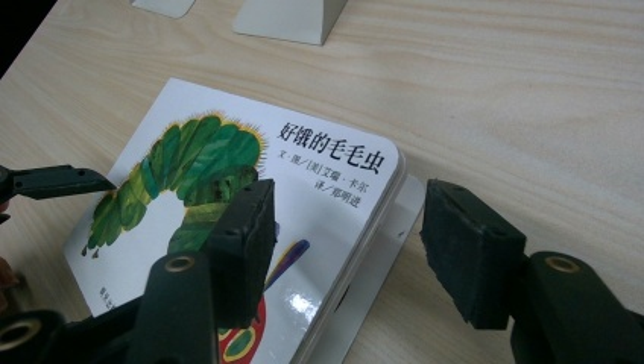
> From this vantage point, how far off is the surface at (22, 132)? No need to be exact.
Roughly 0.32 metres.
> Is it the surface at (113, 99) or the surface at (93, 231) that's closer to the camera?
Closer: the surface at (93, 231)
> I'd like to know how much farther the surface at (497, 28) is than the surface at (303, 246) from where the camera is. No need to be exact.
Roughly 0.03 metres.
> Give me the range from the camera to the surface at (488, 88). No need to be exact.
0.15 metres from the camera.
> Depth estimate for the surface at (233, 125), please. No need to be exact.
Maybe 0.17 metres.
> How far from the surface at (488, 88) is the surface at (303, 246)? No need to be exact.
Estimated: 0.11 metres.
